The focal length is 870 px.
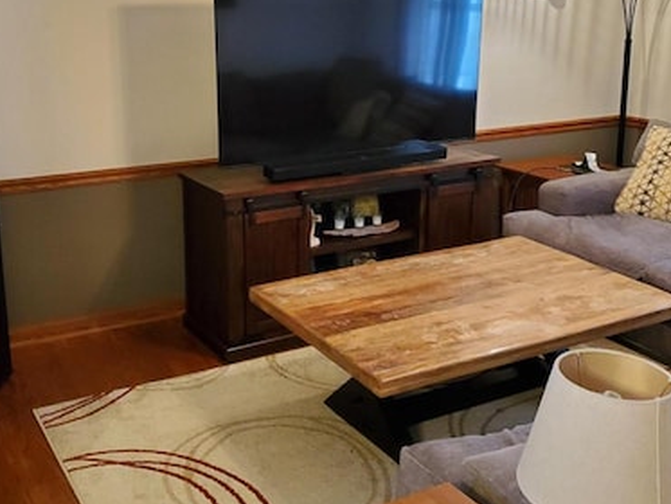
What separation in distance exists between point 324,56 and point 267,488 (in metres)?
1.89

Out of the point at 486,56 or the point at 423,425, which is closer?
the point at 423,425

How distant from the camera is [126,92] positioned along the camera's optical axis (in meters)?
3.78

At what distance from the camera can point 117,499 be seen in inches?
108

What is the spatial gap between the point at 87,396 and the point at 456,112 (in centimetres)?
218

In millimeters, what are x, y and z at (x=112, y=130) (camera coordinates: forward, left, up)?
(3801, 978, 533)

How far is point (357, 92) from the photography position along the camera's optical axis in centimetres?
395

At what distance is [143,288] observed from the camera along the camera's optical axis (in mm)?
4082

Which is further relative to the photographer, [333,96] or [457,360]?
[333,96]

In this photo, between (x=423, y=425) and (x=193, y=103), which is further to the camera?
(x=193, y=103)

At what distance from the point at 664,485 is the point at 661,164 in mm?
3265

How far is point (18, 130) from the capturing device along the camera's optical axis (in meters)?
3.60

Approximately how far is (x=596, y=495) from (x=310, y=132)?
2861mm

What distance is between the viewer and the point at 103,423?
3203mm

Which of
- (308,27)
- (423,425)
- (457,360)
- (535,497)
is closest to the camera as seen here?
(535,497)

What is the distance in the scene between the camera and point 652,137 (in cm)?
431

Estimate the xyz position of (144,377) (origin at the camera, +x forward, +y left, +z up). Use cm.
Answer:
(357, 77, -50)

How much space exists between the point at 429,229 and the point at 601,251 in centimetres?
81

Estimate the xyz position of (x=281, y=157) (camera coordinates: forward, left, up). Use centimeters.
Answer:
(386, 24, 42)

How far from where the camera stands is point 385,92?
403 centimetres

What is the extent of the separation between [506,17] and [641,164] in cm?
114

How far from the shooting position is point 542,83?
16.5ft

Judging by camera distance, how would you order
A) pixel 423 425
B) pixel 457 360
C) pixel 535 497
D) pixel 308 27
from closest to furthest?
pixel 535 497 → pixel 457 360 → pixel 423 425 → pixel 308 27
